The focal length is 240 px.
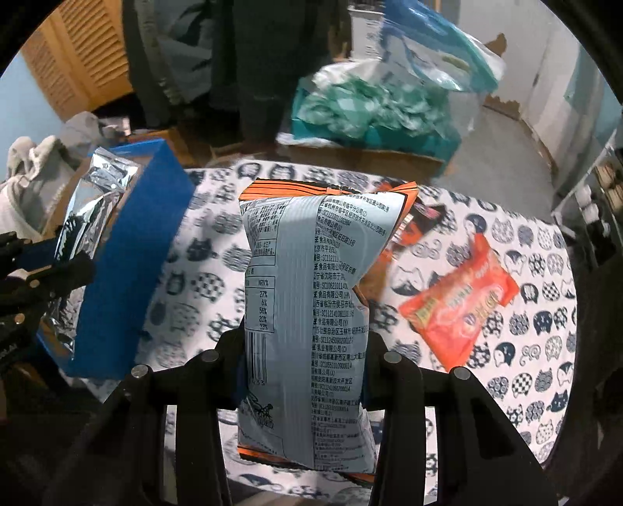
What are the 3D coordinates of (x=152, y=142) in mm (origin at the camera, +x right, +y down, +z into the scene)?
(-195, -143, 246)

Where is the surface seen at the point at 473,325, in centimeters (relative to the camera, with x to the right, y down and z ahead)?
(18.6, 8.0, 20.3)

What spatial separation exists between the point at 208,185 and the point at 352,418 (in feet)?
1.157

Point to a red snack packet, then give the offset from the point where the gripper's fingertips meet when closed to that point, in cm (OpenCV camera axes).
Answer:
[463, 304], offset (17.4, 2.0, 8.3)

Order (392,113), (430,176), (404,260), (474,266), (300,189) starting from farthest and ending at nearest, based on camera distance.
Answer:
1. (430,176)
2. (392,113)
3. (404,260)
4. (474,266)
5. (300,189)

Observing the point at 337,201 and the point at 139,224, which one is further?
the point at 139,224

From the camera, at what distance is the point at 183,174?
30.2cm

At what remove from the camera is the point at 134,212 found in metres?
0.224

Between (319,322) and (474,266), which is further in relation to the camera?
(474,266)

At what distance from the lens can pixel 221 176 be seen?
334 millimetres

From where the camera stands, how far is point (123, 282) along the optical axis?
22.0cm

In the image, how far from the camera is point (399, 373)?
0.067 metres

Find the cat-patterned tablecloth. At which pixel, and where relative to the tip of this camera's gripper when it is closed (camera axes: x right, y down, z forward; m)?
[195,249], offset (-0.135, -0.039, 0.152)

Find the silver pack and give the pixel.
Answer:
(84, 218)

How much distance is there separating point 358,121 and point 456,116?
184 mm

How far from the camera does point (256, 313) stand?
0.082 metres

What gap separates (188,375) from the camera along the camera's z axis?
66 millimetres

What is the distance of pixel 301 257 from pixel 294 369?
39 mm

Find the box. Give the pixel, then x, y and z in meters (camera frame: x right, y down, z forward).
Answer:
(129,273), at (-0.202, 0.025, 0.228)

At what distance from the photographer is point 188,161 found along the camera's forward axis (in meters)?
0.823
